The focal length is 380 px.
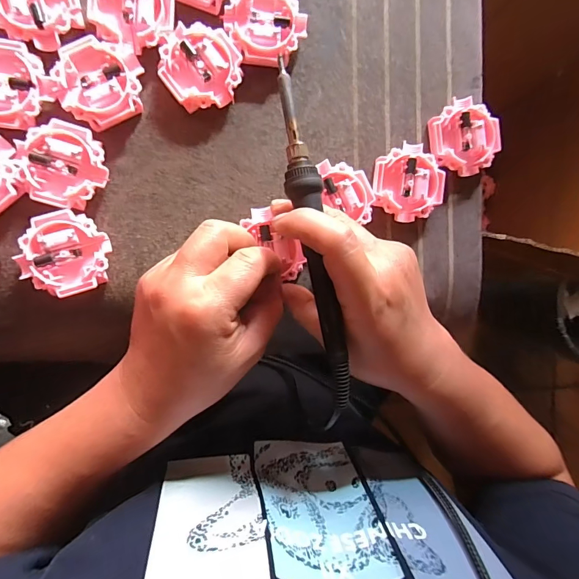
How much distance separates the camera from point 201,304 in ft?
0.651

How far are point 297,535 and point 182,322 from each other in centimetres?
15.2

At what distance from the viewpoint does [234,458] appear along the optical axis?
302 millimetres

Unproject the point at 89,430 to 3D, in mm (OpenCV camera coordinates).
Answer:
(-120, 85, 230)

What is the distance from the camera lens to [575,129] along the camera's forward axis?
0.670 m

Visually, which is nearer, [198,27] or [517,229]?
[198,27]

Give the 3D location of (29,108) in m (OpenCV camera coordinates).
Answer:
(-0.164, -0.114, 0.240)

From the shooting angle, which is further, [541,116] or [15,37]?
[541,116]

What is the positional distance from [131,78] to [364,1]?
17.8cm

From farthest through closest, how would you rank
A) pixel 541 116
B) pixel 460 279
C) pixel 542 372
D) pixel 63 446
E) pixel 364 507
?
pixel 542 372, pixel 541 116, pixel 460 279, pixel 364 507, pixel 63 446

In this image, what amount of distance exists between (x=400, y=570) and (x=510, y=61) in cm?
91.2

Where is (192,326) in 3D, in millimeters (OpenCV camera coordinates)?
(-51, 19, 200)

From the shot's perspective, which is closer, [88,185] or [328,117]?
[88,185]

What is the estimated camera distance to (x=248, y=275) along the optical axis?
0.213 meters

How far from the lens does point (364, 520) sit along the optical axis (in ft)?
0.839

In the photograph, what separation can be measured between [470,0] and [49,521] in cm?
47.3

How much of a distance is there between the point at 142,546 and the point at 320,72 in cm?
32.3

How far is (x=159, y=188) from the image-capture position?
0.870ft

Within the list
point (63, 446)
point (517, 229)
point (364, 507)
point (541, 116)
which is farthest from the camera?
point (517, 229)

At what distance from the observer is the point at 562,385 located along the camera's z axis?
1067 mm

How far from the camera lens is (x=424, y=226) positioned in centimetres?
29.4

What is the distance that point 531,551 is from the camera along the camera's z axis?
0.264 metres

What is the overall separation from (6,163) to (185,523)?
24.5cm
